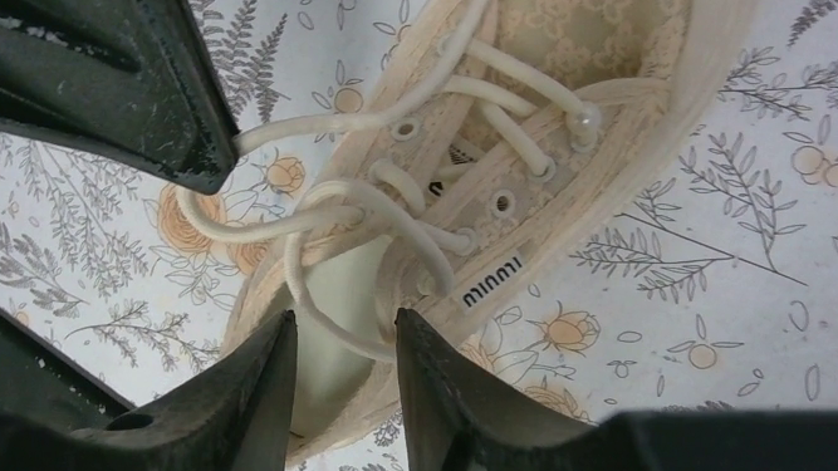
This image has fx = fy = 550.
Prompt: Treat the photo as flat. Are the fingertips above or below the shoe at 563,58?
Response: In the photo, the fingertips are below the shoe at 563,58.

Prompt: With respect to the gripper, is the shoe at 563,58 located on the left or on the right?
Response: Right, as far as I can tell.

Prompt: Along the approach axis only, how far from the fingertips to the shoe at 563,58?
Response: Roughly 8.1 centimetres.

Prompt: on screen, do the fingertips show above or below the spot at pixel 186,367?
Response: In the frame, the fingertips are above the spot at pixel 186,367.

